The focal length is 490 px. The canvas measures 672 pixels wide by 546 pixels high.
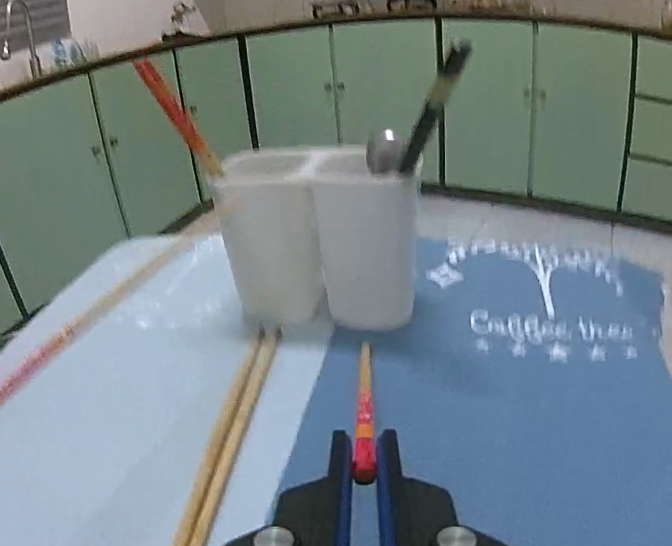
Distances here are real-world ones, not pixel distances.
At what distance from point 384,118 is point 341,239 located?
176.2 cm

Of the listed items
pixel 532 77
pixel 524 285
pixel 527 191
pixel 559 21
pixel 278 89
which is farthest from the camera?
pixel 278 89

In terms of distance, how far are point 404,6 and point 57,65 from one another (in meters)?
1.551

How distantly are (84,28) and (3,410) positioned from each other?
2.205m

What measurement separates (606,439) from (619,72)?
165.4 cm

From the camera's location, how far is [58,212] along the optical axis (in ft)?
4.717

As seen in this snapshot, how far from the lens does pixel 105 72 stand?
58.10 inches

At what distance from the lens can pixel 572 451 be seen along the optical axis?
0.800 feet

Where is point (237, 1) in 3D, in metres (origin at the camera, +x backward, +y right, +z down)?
(-2.570, -0.600, -1.636)

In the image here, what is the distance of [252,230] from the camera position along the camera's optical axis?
34.7 centimetres

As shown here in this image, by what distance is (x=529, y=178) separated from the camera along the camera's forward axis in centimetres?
179.1

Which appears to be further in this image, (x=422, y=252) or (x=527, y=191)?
(x=527, y=191)

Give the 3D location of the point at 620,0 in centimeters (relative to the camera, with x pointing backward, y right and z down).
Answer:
(-165.3, 122.3, -126.1)

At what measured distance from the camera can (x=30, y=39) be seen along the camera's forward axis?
1.543 metres

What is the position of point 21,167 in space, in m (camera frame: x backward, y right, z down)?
(-1.289, -0.990, -0.358)

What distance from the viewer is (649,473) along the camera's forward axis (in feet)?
0.717

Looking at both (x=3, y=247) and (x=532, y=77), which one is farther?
(x=532, y=77)

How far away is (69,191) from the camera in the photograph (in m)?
1.459

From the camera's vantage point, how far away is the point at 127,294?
1.506 feet

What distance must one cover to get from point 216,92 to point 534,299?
1972 mm

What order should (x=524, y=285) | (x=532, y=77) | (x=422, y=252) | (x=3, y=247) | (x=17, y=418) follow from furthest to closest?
(x=532, y=77) → (x=3, y=247) → (x=422, y=252) → (x=524, y=285) → (x=17, y=418)

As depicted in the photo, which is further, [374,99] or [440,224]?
[374,99]

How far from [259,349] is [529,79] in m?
1.649
